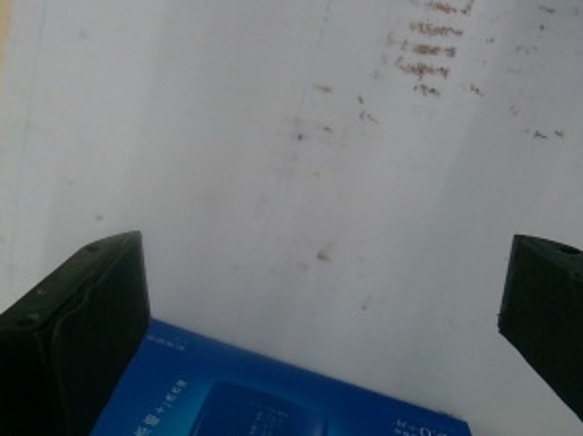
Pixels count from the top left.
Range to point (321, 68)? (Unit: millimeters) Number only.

256

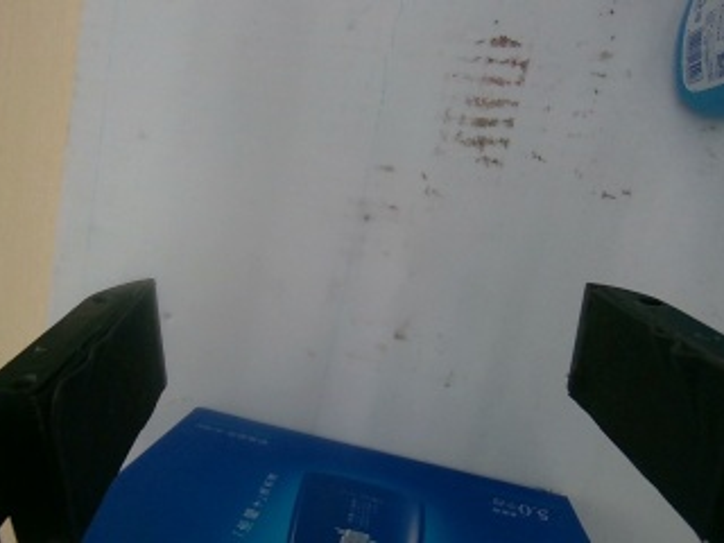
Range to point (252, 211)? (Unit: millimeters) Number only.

308

